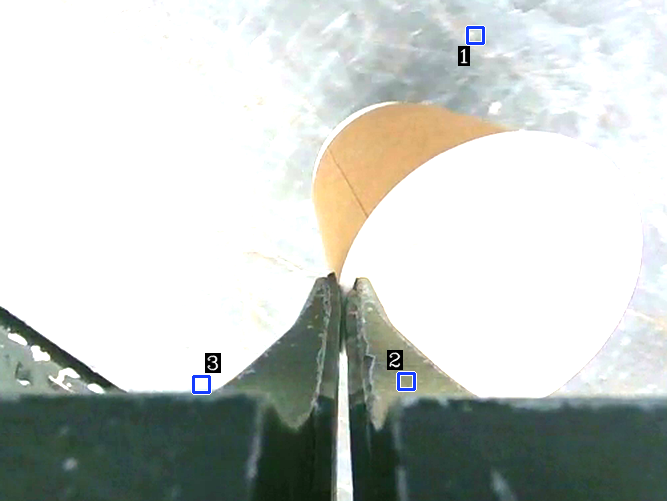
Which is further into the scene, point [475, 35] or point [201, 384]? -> point [201, 384]
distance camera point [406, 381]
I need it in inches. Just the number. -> 3.2
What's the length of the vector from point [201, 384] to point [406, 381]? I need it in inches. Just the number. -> 9.3
